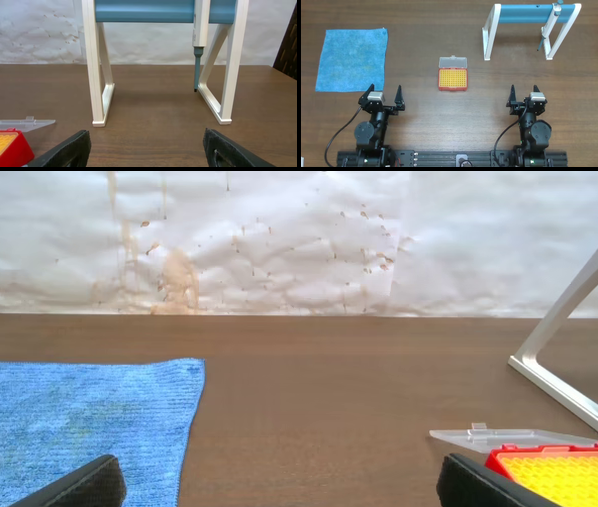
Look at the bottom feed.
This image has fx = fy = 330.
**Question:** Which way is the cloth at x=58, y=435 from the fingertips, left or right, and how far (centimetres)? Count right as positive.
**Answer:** -23.1

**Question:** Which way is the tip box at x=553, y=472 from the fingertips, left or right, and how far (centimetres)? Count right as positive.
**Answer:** 20.9

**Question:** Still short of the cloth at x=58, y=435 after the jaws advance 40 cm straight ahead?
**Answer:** no

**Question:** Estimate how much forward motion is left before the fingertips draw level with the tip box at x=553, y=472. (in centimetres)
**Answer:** 12.7

